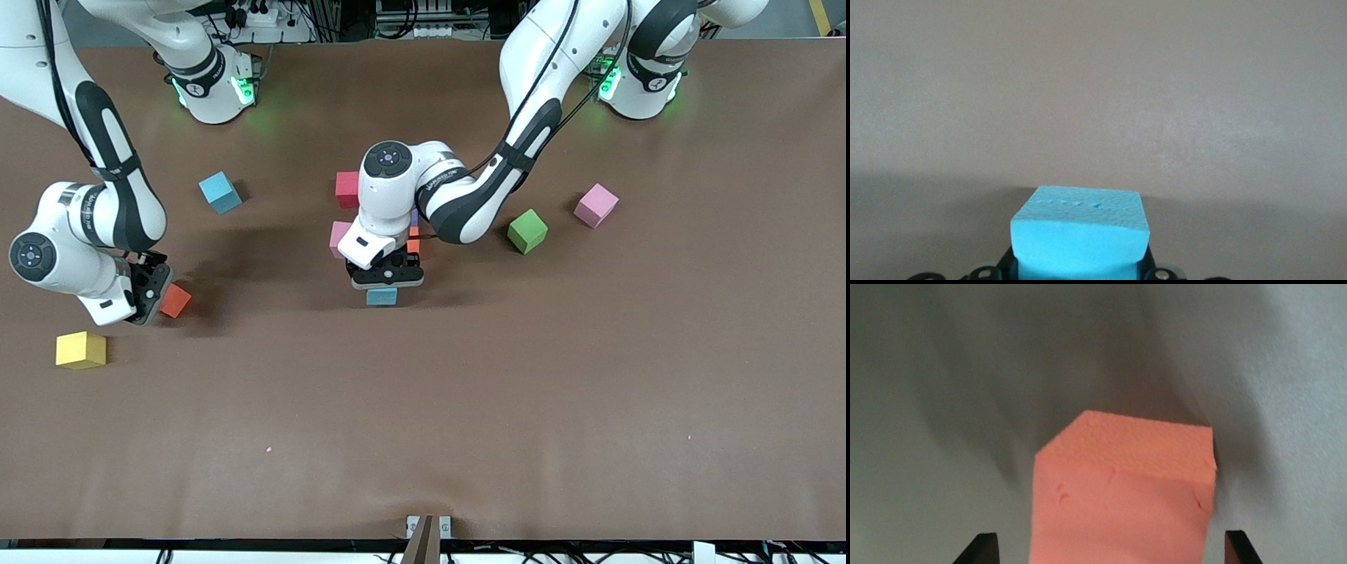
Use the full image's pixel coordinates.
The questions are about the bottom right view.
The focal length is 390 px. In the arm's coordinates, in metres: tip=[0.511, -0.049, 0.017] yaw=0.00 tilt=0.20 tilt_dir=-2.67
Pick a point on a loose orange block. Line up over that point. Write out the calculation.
Loose orange block: at (1121, 519)
Going straight down, the gripper lands at: (1112, 536)
Offset right in the image ≈ 0.012 m
Offset up in the image ≈ 0.031 m
Image right, in the arm's axes = (cos(yaw), sin(yaw)) = (cos(0.00), sin(0.00)) = (1.000, 0.000)
Image up, in the arm's axes = (-sin(yaw), cos(yaw)) = (0.000, 1.000)
Move = offset right * image right + offset up * image up = 0.012 * (1.000, 0.000) + 0.031 * (0.000, 1.000) = (0.012, 0.031) m
New position = tip + move = (0.511, -0.049) + (0.012, 0.031) = (0.523, -0.018) m
Distance to move = sqrt(0.012^2 + 0.031^2) = 0.033 m
Lined up to begin with (within 0.02 m)? 0.033 >= 0.02, so no
